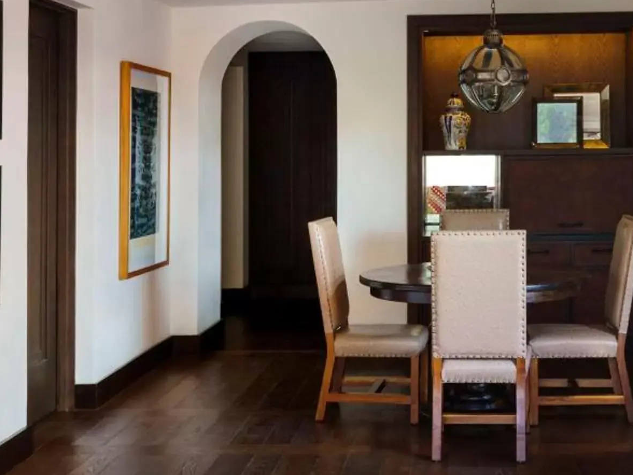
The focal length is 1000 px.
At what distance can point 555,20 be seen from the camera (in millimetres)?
6592

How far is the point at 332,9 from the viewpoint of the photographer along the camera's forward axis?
6.79 metres

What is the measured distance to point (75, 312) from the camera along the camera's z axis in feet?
18.2

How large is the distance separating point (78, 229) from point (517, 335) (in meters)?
2.47

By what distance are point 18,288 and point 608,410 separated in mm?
2974

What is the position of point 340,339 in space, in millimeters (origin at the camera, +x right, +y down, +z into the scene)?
(127, 492, 4986)

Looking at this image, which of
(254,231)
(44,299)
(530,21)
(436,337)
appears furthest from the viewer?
(254,231)

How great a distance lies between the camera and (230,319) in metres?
8.43

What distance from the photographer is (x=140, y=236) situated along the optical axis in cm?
622

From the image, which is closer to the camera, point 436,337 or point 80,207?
point 436,337

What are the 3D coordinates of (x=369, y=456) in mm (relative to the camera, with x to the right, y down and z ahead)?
(240, 953, 4486)

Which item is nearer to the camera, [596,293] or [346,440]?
[346,440]

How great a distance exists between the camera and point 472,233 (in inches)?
173

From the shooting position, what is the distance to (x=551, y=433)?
479 centimetres

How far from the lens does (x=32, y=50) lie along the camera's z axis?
5.15 metres

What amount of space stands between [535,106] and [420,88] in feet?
2.98

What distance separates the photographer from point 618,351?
483 centimetres

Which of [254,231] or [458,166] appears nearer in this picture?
[458,166]

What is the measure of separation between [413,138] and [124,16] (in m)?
2.13

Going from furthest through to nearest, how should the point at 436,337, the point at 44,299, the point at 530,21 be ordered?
the point at 530,21, the point at 44,299, the point at 436,337

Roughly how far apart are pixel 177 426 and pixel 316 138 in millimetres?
4214

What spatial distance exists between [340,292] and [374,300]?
1.82m

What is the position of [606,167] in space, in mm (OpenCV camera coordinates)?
(2003, -480, 6744)
